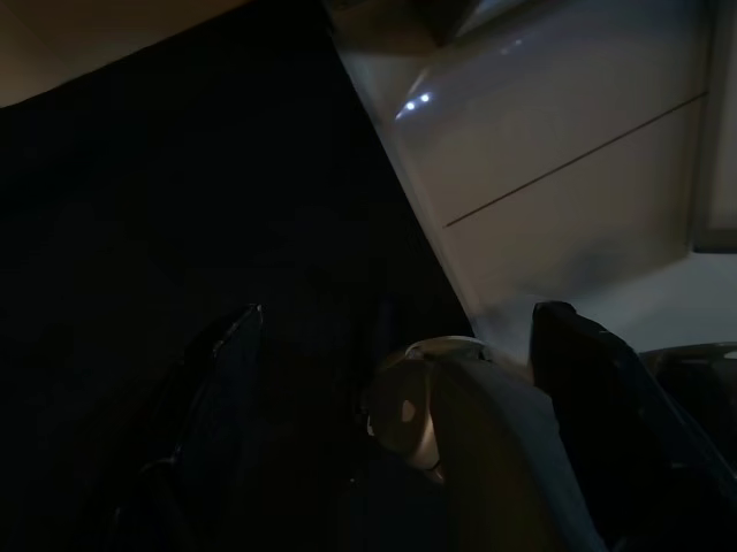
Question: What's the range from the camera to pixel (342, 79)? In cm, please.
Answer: 66.6

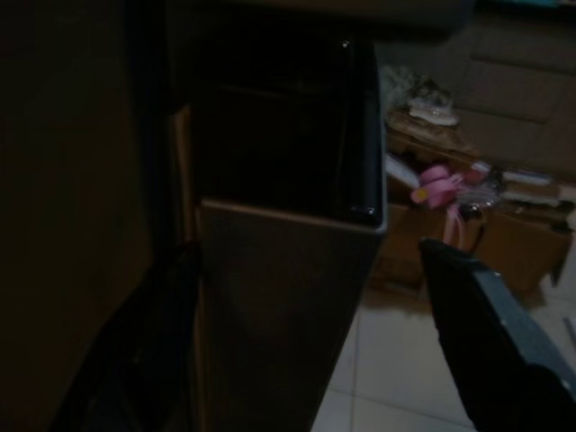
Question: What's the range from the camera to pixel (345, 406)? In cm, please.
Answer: 88.0

